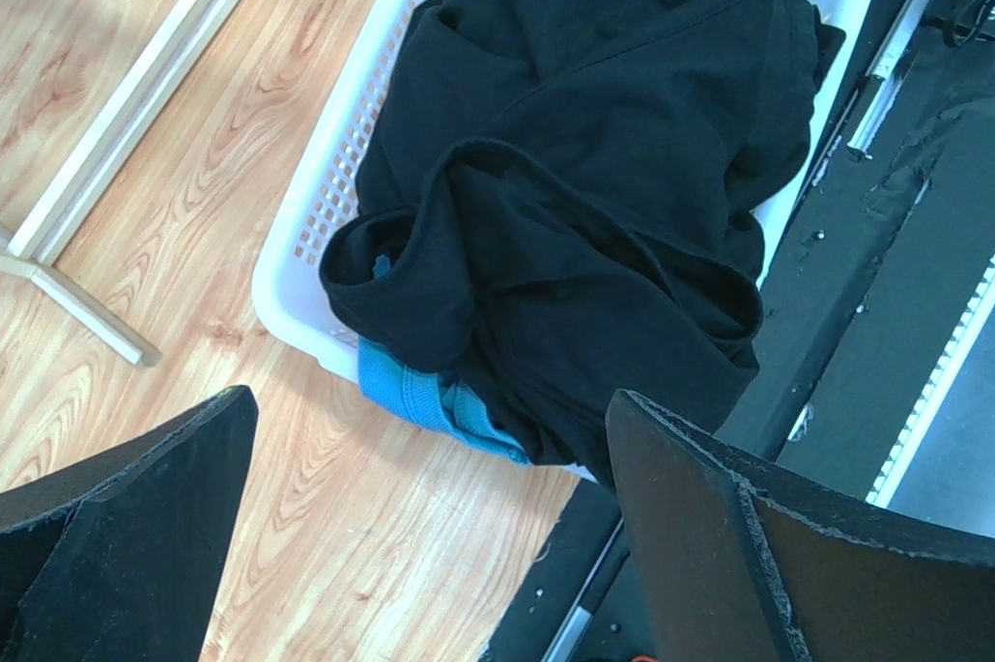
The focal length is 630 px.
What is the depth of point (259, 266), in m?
0.377
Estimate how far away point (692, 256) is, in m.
0.283
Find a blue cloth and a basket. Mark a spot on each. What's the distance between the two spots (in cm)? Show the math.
Blue cloth: pixel (431, 400), depth ≈ 32.2 cm
Basket: pixel (320, 200), depth ≈ 39.3 cm
Offset in the image plane ≈ 13.7 cm
Depth offset = 39.3 − 32.2 = 7.1 cm
Straight-line distance = √(offset in the image plane² + depth offset²) = √(13.7² + 7.1²) = 15.4 cm
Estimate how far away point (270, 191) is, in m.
0.503
